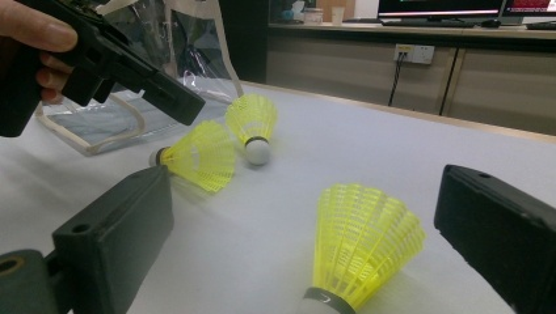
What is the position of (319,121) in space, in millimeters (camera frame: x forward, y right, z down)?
(418, 61, -52)

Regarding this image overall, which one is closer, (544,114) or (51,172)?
(51,172)

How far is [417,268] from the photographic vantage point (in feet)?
0.599

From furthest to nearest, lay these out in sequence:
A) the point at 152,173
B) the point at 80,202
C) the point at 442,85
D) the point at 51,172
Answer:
the point at 442,85, the point at 51,172, the point at 80,202, the point at 152,173

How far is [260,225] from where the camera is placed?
8.63 inches

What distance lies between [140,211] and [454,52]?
1.408m

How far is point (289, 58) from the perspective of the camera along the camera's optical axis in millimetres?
1678

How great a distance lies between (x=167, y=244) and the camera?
7.91 inches

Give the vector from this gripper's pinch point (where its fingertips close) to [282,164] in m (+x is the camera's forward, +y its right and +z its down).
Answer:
(0.194, -0.004, 0.002)

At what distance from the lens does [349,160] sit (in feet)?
1.025

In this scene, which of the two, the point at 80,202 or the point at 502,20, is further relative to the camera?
the point at 502,20

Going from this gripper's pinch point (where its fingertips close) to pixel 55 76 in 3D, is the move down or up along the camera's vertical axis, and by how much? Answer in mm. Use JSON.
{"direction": "up", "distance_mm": 62}

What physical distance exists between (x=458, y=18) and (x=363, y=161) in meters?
1.491

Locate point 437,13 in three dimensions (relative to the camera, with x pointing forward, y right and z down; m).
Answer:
(1.420, 0.801, -0.718)

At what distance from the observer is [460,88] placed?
1.197 m

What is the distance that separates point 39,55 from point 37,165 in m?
0.166

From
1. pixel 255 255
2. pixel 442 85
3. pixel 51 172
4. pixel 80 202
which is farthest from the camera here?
pixel 442 85

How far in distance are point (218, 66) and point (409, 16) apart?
145.5 cm

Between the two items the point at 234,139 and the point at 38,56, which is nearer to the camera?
the point at 38,56

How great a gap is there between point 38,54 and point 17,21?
4.0cm

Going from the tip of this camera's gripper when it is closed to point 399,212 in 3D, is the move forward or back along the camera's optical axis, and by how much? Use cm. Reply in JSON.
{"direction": "forward", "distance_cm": 3.6}

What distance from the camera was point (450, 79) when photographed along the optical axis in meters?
1.210

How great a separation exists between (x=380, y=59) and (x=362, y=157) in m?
1.211

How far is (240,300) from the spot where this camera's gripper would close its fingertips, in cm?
9.6

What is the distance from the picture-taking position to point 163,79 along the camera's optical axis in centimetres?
20.5

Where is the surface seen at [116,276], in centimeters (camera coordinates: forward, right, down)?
(5.9, -3.4, 2.5)

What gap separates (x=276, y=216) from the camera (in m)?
0.229
